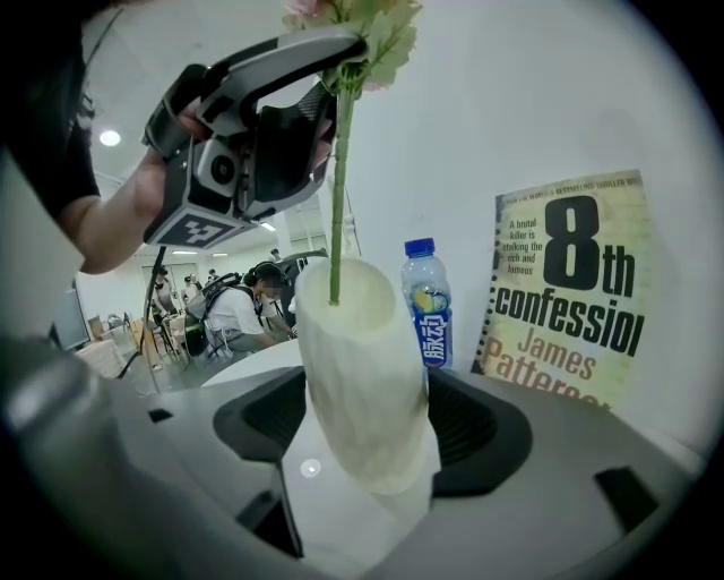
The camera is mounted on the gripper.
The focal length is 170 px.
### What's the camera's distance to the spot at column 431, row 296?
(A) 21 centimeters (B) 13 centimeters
A

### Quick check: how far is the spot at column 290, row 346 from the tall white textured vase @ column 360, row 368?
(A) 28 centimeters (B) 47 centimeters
B

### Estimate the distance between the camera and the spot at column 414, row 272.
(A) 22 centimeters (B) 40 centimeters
A

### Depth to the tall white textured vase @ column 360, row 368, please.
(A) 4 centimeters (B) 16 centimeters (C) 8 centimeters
C

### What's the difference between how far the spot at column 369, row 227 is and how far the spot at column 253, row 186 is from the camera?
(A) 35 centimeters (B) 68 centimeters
B

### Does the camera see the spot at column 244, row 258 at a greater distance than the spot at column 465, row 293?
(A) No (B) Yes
B

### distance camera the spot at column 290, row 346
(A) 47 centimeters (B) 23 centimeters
A

